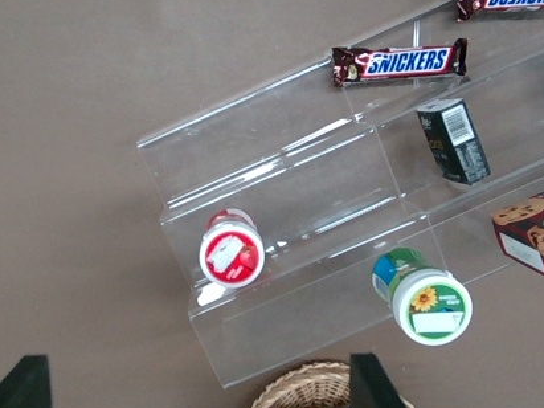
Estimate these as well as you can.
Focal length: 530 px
<question>For the surface at x=384, y=311 and the surface at x=40, y=311, whose distance to the camera is larger? Answer in a sentence.</question>
<answer>Comparing the surface at x=40, y=311 and the surface at x=384, y=311, the more distant object is the surface at x=40, y=311.</answer>
<question>Depth reading at the surface at x=102, y=167? Answer in a sentence.</question>
<answer>The camera's distance to the surface at x=102, y=167 comes out to 56.6 cm.</answer>
<question>how far is it the surface at x=40, y=311 to the surface at x=215, y=163
Answer in a sentence.</question>
<answer>Taking depth into account, the surface at x=40, y=311 and the surface at x=215, y=163 are 26.3 cm apart.</answer>
<question>what is distance of the surface at x=352, y=117 to the camera
Answer in a sentence.</question>
<answer>From the viewpoint of this photo, the surface at x=352, y=117 is 57.0 cm away.</answer>
